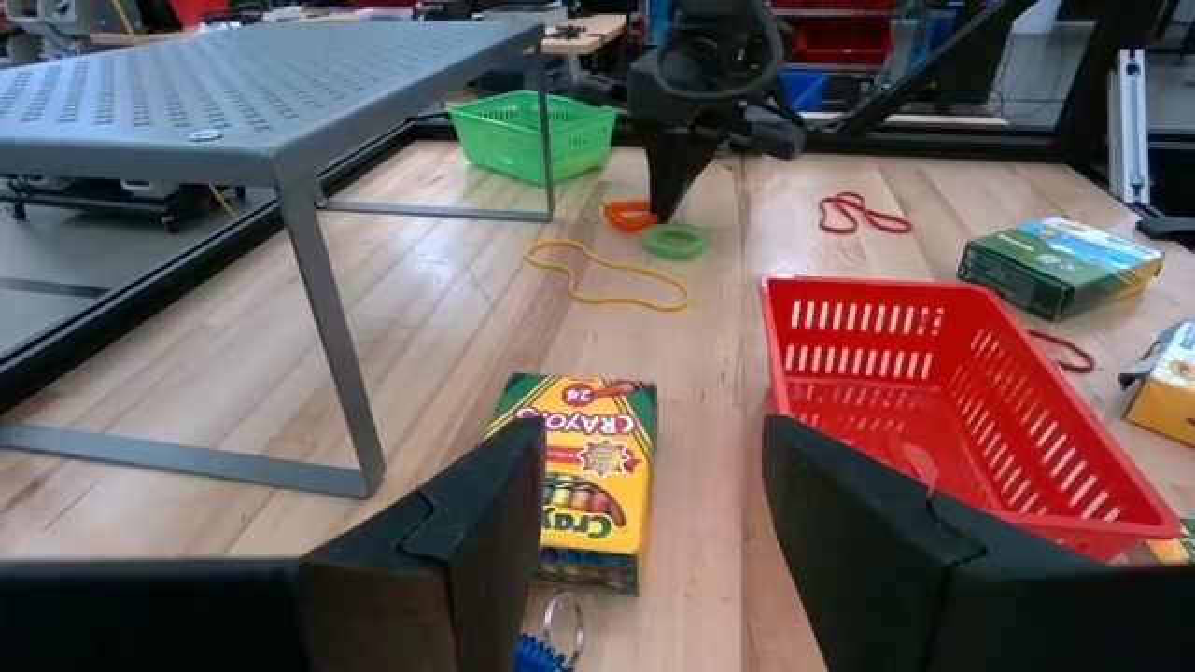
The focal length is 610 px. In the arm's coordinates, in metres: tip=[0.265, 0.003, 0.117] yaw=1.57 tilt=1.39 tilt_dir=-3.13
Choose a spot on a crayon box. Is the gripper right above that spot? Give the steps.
Crayon box: at (589, 475)
Going straight down, the gripper lands: below the image
Offset right in the image ~ -0.019 m
Offset up in the image ~ 0.098 m
Image right, in the arm's axes = (cos(yaw), sin(yaw)) = (cos(1.57), sin(1.57)) = (0.001, 1.000)
Image up, in the arm's axes = (-sin(yaw), cos(yaw)) = (-1.000, 0.001)
Move = offset right * image right + offset up * image up = -0.019 * (0.001, 1.000) + 0.098 * (-1.000, 0.001) = (-0.098, -0.019) m
Goal = tip + move = (0.265, 0.003) + (-0.098, -0.019) = (0.167, -0.016) m
Distance to move = sqrt((-0.098)**2 + (-0.019)**2) = 0.100 m
Lined up (within 0.02 m)? 0.100 >= 0.02, so no
